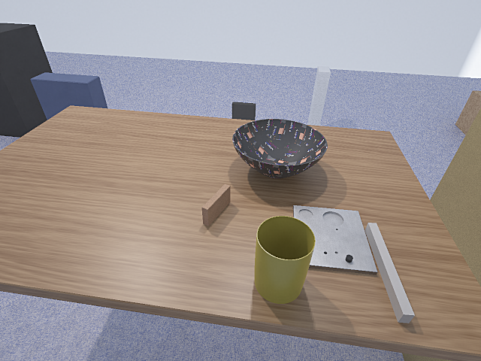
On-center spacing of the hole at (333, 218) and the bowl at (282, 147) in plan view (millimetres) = 227
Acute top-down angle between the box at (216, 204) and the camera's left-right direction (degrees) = 61
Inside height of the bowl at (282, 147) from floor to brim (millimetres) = 89
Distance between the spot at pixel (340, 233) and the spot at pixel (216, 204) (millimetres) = 270
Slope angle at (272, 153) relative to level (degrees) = 41
